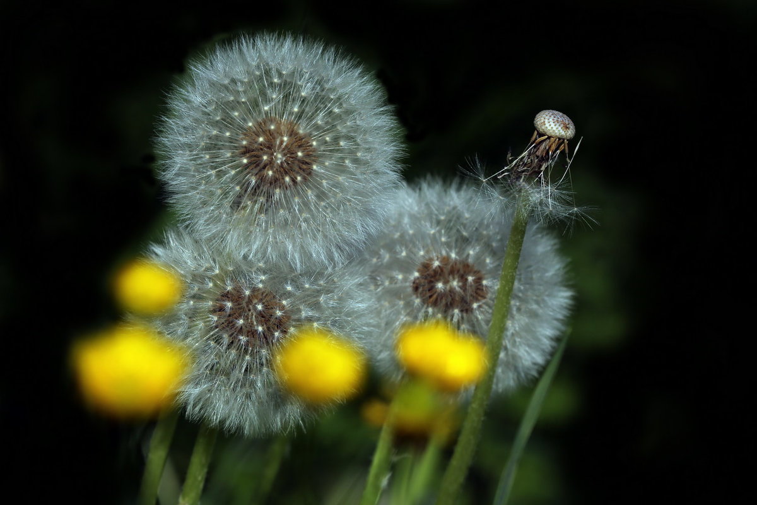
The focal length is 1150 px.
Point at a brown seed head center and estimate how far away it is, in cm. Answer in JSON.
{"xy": [275, 158], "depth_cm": 21.2}
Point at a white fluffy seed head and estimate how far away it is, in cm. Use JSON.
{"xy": [280, 150], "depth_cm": 21.2}
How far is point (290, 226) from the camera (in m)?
0.211
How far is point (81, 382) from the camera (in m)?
0.193
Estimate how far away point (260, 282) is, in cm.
20.9
